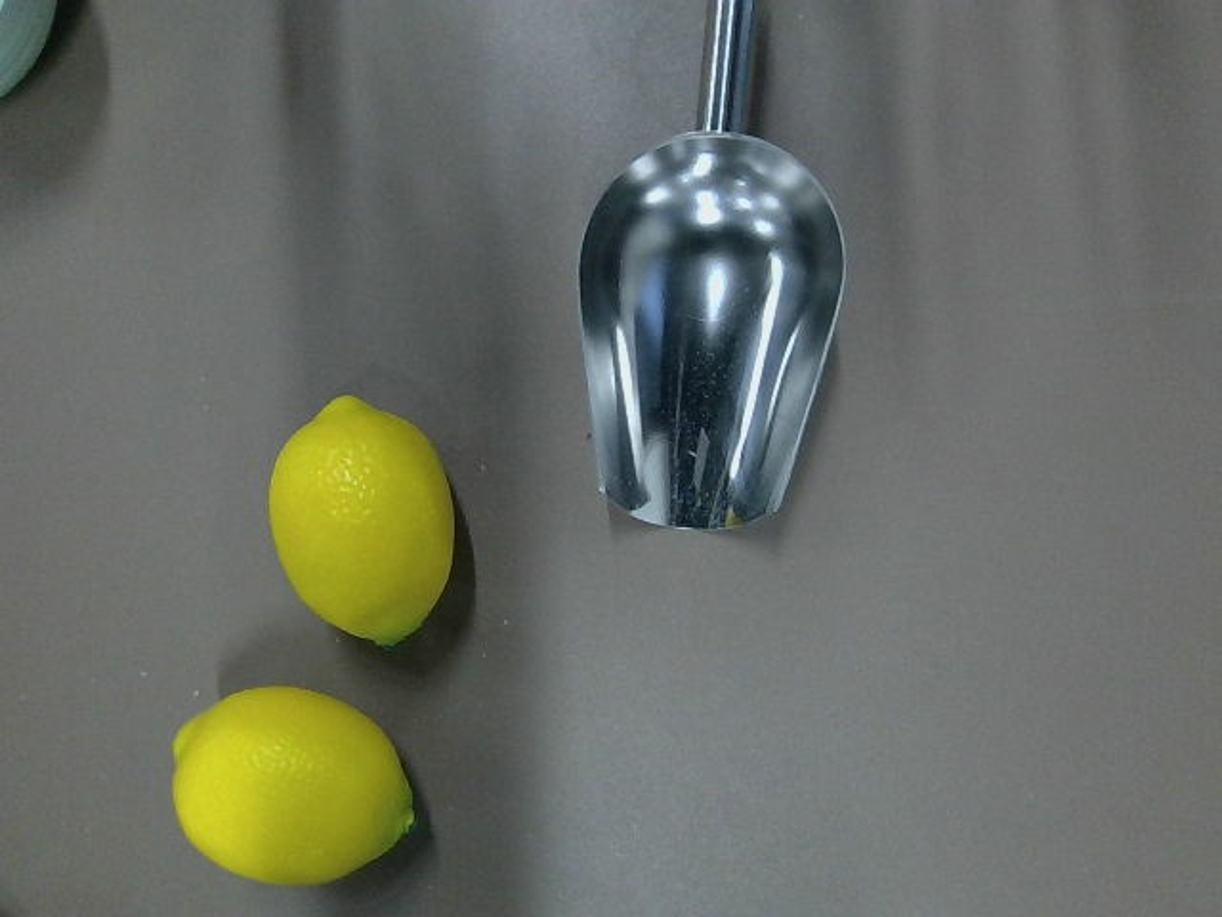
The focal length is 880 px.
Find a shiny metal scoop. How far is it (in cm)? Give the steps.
Position in the image: (711, 249)
Edge pixels: (581, 264), (842, 264)
Apparent span = 842 - 581 = 261 px
True span: about 9.7 cm
Distance from the camera = focal length * true span / apparent span = 880 * 9.7 / 261 = 32.7 cm
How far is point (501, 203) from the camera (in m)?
0.371
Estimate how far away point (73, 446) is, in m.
0.381
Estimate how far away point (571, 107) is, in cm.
36.9
